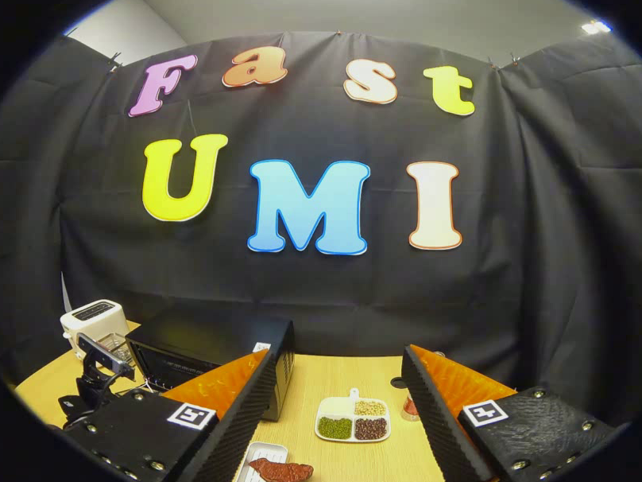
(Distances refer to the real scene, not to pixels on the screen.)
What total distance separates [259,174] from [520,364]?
110.9 centimetres

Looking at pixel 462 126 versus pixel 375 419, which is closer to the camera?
pixel 375 419

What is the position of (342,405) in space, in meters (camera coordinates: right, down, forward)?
(0.040, 0.410, 0.452)

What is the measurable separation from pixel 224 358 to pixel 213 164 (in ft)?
1.939

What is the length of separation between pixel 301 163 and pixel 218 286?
0.471 metres

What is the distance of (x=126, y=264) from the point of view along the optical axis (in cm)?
69.6

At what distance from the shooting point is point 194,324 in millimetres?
509

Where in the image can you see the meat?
(280,472)

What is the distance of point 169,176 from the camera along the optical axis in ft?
2.249

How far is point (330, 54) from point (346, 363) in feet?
3.753

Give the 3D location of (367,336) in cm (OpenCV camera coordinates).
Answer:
(13.5, 32.0, 69.9)

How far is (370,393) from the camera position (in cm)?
50.8

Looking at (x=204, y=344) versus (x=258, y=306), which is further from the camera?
(x=258, y=306)

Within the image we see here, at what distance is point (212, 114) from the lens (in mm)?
672

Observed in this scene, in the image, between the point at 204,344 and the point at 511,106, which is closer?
the point at 204,344

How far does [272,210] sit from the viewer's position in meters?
0.691

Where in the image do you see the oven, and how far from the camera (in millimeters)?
(214,343), 439 millimeters

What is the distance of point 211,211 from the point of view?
0.694 meters

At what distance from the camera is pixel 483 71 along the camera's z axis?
2.173 ft
